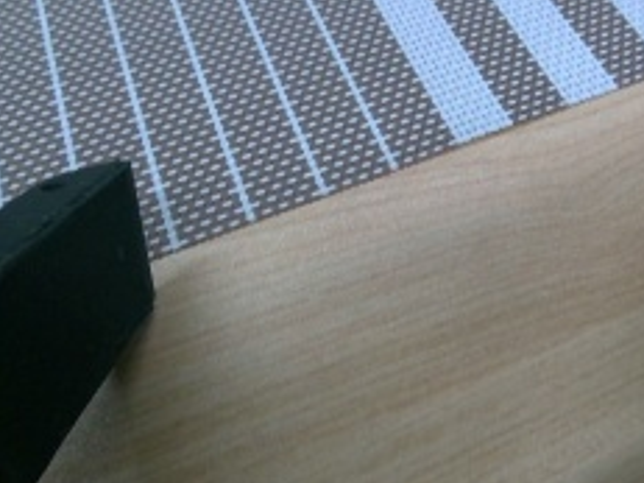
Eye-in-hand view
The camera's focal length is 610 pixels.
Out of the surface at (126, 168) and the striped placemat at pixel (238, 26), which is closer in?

the surface at (126, 168)

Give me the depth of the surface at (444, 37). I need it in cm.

~11.8 centimeters

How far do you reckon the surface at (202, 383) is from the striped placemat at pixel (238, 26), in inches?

~2.8 inches

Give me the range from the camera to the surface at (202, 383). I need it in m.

~0.095 meters

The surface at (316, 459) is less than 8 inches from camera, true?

yes

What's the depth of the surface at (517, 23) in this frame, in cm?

~11.8 centimeters

